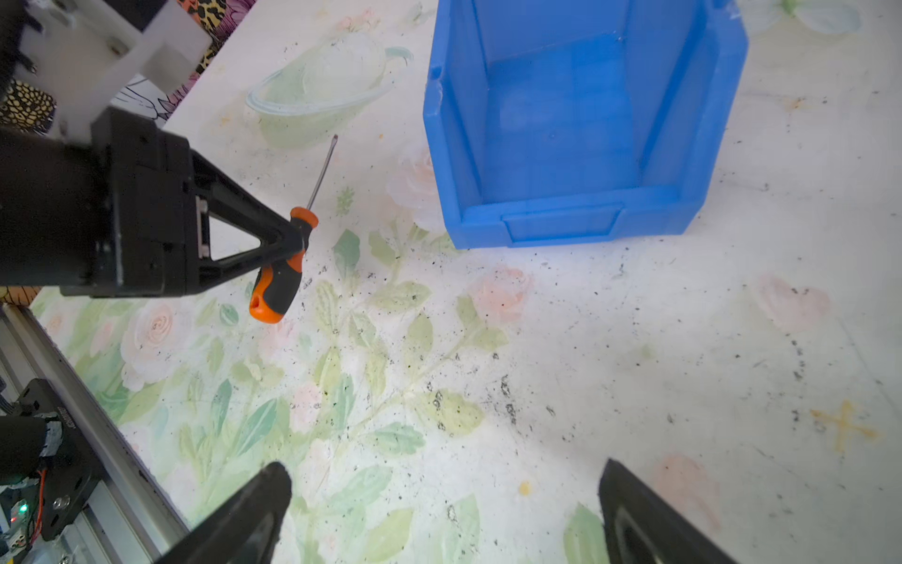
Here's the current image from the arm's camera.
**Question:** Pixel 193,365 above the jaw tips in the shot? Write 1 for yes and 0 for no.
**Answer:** 1.

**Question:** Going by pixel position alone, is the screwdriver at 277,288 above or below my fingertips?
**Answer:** In the picture, the screwdriver at 277,288 is above the fingertips.

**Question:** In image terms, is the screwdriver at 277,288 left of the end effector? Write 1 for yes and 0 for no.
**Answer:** 1

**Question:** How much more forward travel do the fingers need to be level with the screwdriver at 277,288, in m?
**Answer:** 0.137 m ahead.

